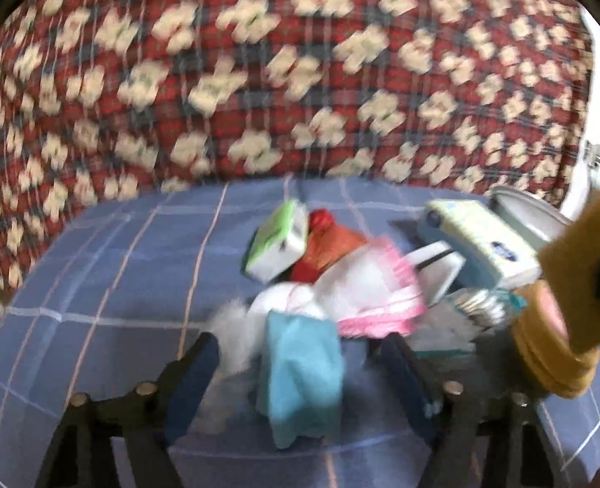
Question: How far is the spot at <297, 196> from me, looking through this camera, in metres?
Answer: About 0.355 m

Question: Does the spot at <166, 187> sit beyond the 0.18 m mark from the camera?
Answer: Yes

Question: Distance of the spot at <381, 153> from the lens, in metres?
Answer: About 0.396 m

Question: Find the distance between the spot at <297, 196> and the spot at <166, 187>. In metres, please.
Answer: About 0.223 m

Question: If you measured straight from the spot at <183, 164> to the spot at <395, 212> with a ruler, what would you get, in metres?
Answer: About 0.322 m

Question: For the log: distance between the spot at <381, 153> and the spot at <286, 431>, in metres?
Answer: About 0.408 m

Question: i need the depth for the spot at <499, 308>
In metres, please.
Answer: About 0.143 m

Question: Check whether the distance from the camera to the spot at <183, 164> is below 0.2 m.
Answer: No

